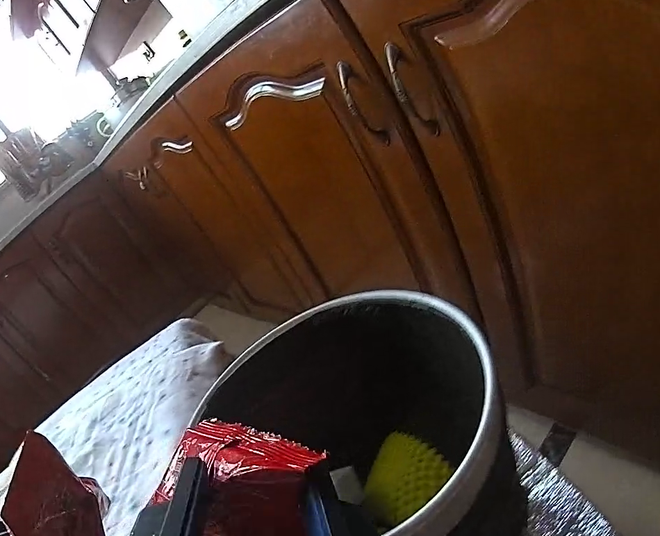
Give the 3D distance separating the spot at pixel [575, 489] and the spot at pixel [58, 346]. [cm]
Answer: They're about 167.6 cm apart.
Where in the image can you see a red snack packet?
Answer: [252, 529]
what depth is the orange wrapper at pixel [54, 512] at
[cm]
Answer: 14.6 cm.
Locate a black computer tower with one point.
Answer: I can't spot any black computer tower.
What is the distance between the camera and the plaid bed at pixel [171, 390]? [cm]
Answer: I can't find the plaid bed in this picture.
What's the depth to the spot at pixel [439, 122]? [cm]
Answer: I'd estimate 44.3 cm.
